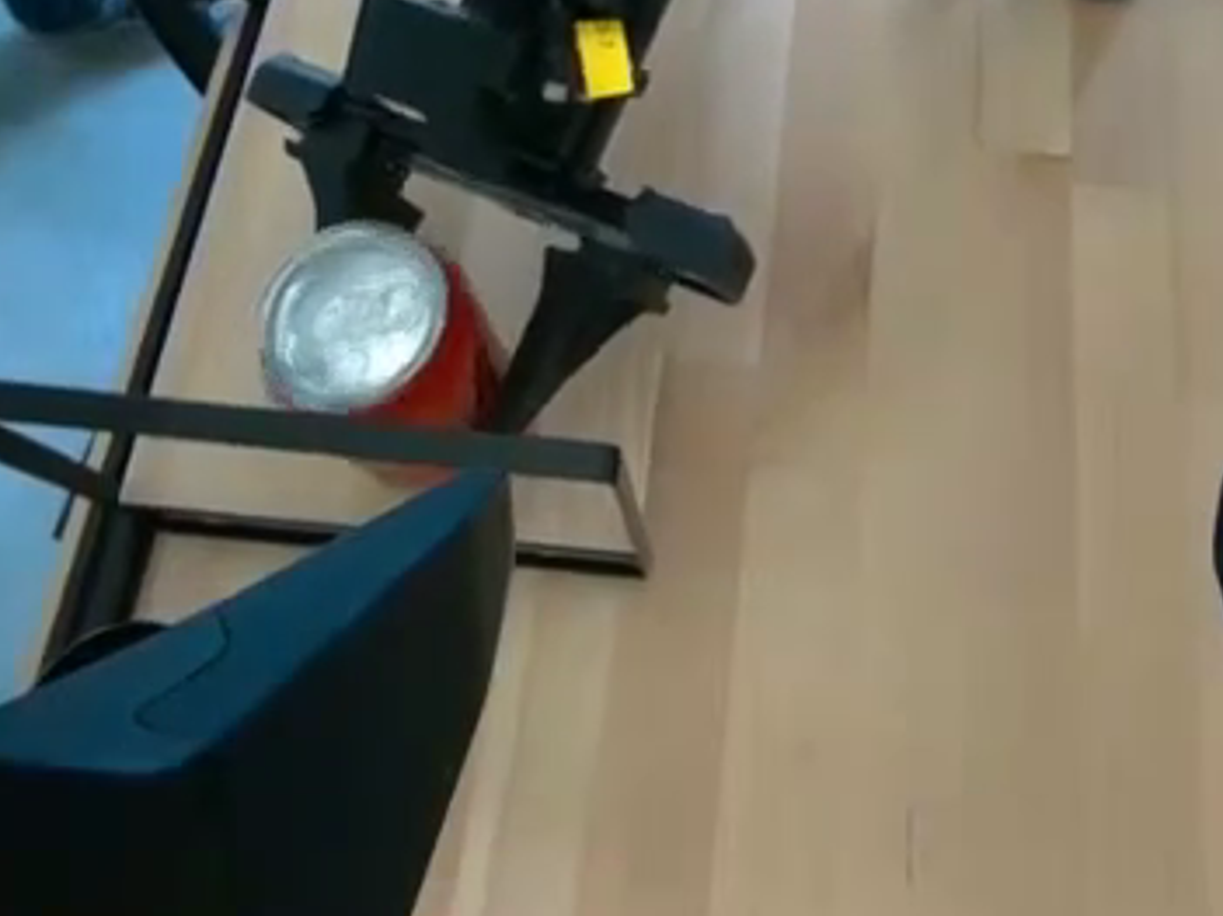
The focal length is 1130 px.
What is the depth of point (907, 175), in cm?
54.0
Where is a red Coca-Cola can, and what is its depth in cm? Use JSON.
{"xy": [378, 353], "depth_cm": 32.0}
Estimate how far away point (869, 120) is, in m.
0.550
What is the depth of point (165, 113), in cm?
150.4
